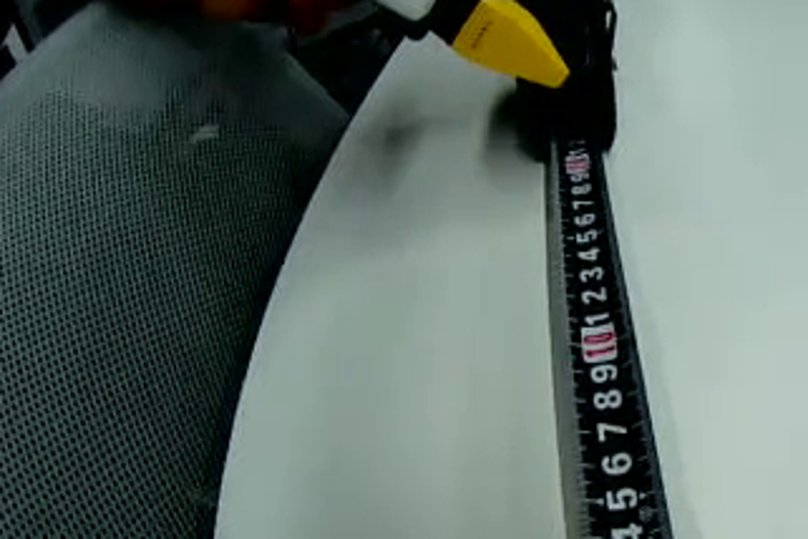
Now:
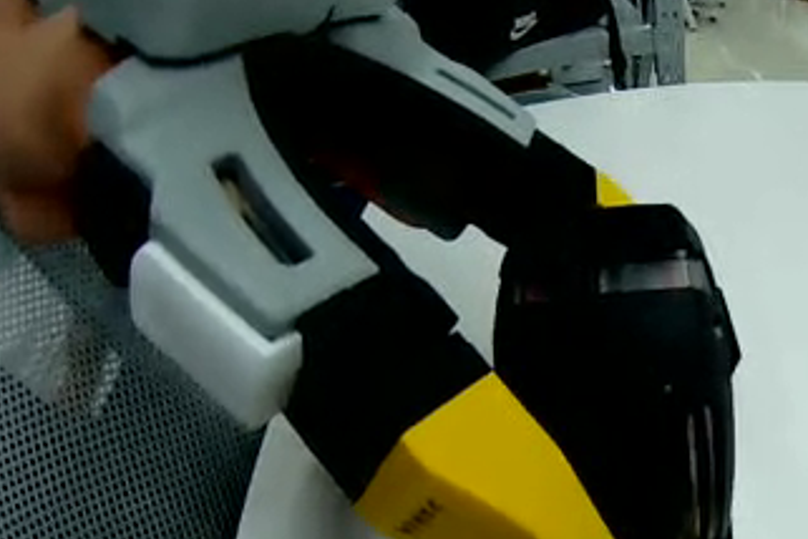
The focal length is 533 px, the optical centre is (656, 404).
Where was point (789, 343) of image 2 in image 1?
[676, 70]
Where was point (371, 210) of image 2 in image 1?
[407, 42]
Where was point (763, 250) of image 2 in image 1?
[672, 36]
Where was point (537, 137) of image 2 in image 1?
out of view
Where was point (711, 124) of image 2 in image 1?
out of view
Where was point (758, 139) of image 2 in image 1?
out of view
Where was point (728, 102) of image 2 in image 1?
out of view
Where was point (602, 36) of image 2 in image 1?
out of view
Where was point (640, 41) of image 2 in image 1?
out of view
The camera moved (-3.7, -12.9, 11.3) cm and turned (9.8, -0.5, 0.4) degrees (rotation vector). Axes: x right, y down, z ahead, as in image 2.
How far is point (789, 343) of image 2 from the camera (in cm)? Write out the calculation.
Match in image 1: (676, 70)
Lens distortion: too large to triangulate
Depth by eye ≈ 19.5 cm
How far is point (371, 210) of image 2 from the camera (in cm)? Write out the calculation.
Match in image 1: (407, 42)
Lens distortion: too large to triangulate
Depth by eye ≈ 29.0 cm
